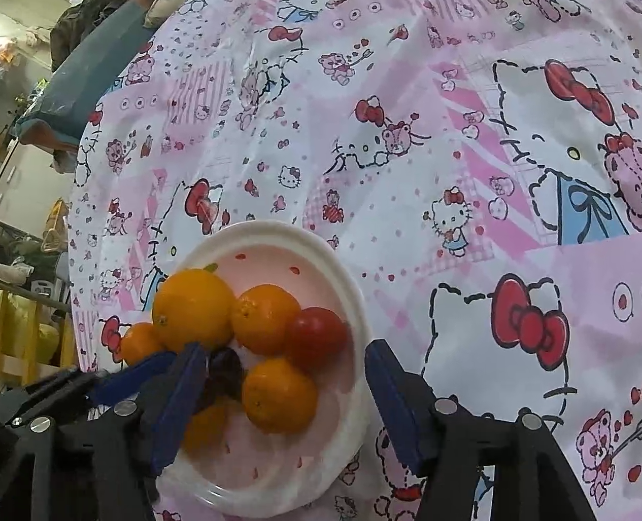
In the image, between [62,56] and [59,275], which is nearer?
[62,56]

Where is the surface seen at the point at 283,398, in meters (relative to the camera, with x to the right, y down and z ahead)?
(-0.018, 0.072, 0.151)

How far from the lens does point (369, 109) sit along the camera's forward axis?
20.3 cm

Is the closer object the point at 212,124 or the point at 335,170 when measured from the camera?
the point at 335,170

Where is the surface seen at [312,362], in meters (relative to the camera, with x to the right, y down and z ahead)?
(-0.004, 0.052, 0.156)

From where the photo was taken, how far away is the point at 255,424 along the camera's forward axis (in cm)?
15.8

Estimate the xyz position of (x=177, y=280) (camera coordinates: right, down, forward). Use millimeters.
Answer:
(-95, 13, 194)

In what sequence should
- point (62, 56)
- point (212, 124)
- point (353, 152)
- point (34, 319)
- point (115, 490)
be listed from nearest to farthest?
point (115, 490), point (353, 152), point (212, 124), point (62, 56), point (34, 319)

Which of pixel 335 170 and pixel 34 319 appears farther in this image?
pixel 34 319

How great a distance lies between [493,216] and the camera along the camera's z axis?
5.64 inches

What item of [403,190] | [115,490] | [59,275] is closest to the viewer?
[115,490]

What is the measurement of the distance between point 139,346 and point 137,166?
0.25m

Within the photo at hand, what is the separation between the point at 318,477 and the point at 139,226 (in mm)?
298

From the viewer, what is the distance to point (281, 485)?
14.5 cm

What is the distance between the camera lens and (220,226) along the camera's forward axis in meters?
0.24

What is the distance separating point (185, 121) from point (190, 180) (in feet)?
0.32

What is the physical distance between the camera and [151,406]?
0.07 meters

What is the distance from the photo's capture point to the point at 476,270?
0.456 feet

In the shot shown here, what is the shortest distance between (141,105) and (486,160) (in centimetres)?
42.3

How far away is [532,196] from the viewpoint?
5.32 inches

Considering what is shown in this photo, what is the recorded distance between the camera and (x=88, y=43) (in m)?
0.35

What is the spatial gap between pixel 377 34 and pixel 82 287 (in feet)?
1.55

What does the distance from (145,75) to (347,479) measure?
20.22 inches
